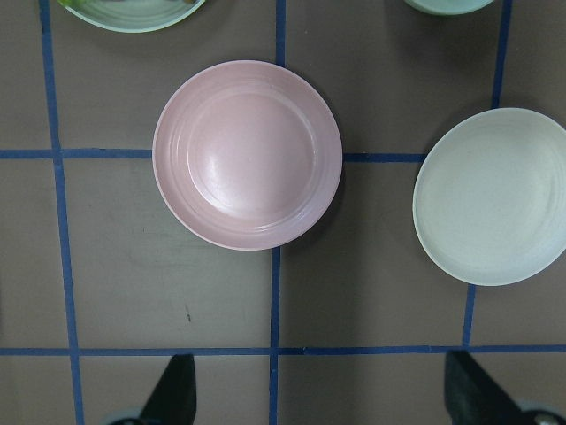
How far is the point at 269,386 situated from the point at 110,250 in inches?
10.18

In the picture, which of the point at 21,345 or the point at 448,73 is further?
the point at 21,345

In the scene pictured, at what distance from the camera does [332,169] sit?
45.0cm

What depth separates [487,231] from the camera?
48.4 cm

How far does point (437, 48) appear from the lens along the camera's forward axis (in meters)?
0.445

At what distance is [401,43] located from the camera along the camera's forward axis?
0.443 metres

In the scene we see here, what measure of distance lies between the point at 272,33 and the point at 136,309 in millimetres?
355

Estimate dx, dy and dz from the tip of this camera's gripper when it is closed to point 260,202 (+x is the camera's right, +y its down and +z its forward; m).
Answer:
(-0.042, -0.069, 0.305)

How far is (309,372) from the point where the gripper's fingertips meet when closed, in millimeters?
387

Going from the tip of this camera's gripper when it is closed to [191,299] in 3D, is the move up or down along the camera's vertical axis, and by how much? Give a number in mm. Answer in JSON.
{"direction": "down", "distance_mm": 48}

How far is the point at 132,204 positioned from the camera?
0.468m

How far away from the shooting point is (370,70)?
448 mm

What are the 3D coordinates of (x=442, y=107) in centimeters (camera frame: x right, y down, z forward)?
(17.4, -11.7, 45.8)

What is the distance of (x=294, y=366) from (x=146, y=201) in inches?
10.70

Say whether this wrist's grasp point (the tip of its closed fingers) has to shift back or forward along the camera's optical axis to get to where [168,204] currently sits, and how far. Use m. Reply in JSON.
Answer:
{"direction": "forward", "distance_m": 0.282}

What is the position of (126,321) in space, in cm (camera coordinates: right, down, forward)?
(-19.5, 13.3, 49.5)

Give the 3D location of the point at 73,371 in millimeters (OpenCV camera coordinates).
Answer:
(-264, 198, 505)

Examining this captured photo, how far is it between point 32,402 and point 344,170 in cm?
48.3

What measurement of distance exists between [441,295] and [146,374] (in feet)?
1.246

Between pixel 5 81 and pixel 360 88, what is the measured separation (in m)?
0.381

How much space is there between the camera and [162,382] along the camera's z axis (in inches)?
4.95

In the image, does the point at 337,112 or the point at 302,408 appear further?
the point at 302,408

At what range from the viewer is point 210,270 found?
48.8 centimetres

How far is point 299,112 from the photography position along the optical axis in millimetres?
445
